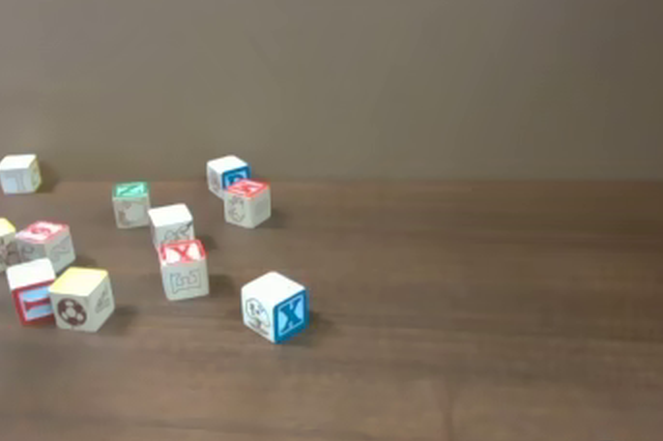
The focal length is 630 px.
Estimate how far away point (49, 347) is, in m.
0.41
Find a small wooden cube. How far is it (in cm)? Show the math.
Pixel: (82, 293)
Opposite edges: (75, 267), (88, 331)
Size in pixels = √((88 − 75)² + (331 − 267)²) = 65 px
Actual size ≈ 4.5 cm
Distance = focal length × actual size ÷ size in pixels = 630 × 4.5 ÷ 65 = 43.6 cm
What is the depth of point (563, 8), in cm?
53.5
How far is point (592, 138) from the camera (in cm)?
58.8
